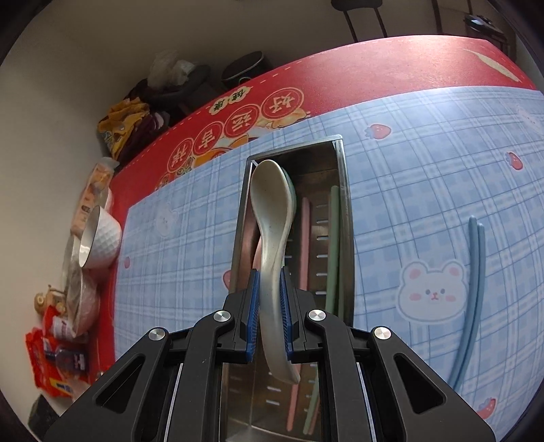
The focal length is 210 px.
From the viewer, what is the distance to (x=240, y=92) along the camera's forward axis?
0.36 meters

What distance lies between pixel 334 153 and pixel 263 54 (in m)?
0.92

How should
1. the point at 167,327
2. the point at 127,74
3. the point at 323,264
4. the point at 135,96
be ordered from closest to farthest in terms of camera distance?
the point at 323,264 < the point at 167,327 < the point at 135,96 < the point at 127,74

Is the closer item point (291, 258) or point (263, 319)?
point (263, 319)

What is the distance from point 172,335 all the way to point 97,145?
1.03m

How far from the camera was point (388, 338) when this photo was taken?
61 mm

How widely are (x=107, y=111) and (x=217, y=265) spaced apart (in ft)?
3.57

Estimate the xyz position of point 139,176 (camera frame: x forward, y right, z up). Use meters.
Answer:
(0.449, -0.325, 0.124)

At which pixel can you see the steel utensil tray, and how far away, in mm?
(346, 218), 138 mm

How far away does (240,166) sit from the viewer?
268 mm

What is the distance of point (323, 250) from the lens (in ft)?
0.58

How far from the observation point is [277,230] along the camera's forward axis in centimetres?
13.7

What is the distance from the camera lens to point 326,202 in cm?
19.2

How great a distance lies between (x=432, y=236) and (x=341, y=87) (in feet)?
0.76

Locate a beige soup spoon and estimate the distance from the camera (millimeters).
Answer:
(272,210), 144 millimeters

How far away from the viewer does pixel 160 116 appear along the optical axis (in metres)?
0.68

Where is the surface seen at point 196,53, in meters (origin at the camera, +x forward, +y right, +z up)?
(0.752, -0.362, 0.873)

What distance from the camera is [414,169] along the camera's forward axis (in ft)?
0.52

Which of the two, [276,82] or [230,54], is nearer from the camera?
[276,82]
